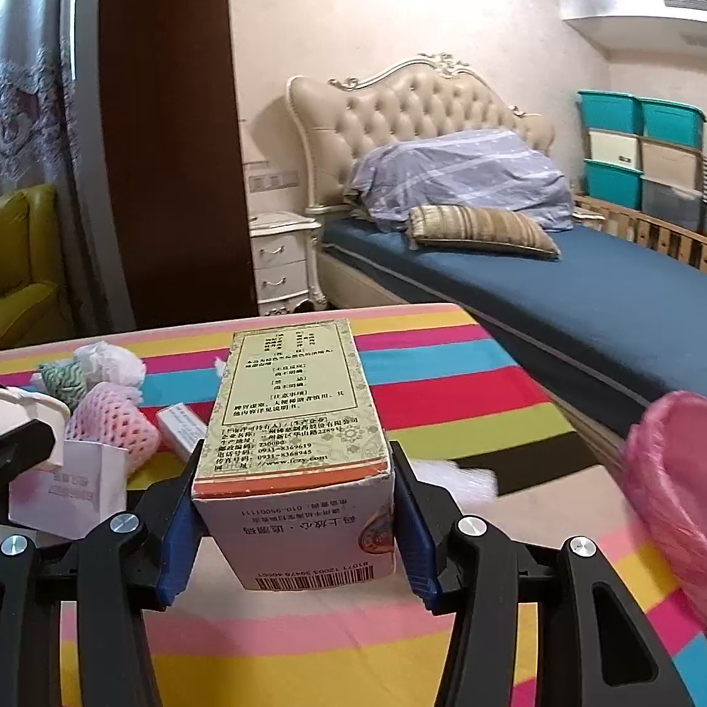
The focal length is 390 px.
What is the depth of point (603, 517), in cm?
19.8
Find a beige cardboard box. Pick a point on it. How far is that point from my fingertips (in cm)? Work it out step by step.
Where the fingertips would meet: at (302, 463), depth ≈ 12.9 cm
Beige cardboard box: at (294, 477), depth ≈ 9.2 cm
Forward = object depth - fingertip depth = 9.2 - 12.9 = -3.7 cm
Right of the fingertips ≈ -0.2 cm
Down from the fingertips ≈ -0.7 cm
Distance = sqrt(forward^2 + right^2 + down^2) = sqrt((-3.7)^2 + (-0.2)^2 + (-0.7)^2) = 3.8 cm
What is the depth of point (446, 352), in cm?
41.7
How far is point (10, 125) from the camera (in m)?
1.188
